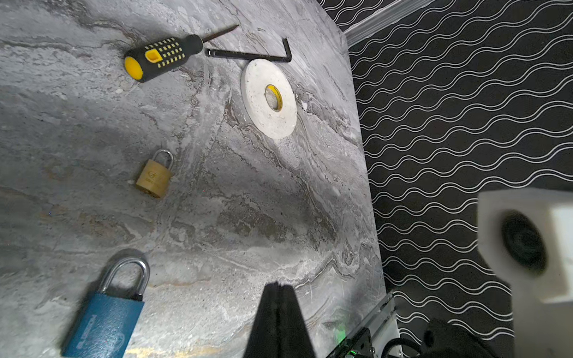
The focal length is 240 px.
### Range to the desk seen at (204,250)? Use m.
Approx. 0.247 m

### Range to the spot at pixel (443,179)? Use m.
Approx. 0.593 m

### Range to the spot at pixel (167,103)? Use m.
Approx. 0.235 m

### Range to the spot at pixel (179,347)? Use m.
Approx. 0.217 m

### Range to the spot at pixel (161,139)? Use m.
Approx. 0.226 m

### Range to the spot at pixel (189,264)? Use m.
Approx. 0.233 m

